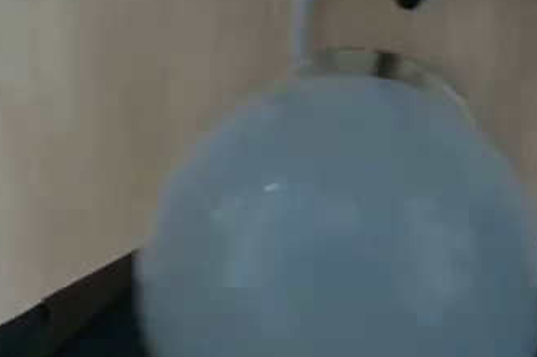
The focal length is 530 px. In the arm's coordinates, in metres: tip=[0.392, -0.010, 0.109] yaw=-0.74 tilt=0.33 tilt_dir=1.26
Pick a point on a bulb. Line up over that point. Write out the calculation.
Bulb: pixel (343, 266)
Going straight down, the gripper lands at: (340, 260)
Error right in the picture ≈ 0.002 m
Error up in the picture ≈ 0.007 m
Picture right, in the arm's axes = (cos(yaw), sin(yaw)) = (cos(-0.74), sin(-0.74)) = (0.738, -0.674)
Picture up, in the arm's axes = (-sin(yaw), cos(yaw)) = (0.674, 0.738)
Move = error right × picture right + error up × picture up = 0.002 × (0.738, -0.674) + 0.007 × (0.674, 0.738) = (0.006, 0.004) m
New position = tip + move = (0.392, -0.010) + (0.006, 0.004) = (0.398, -0.006) m
Length of the move = √(0.006² + 0.004²) = 0.007 m
Lined up already (within 0.02 m)? 0.007 < 0.02, so yes
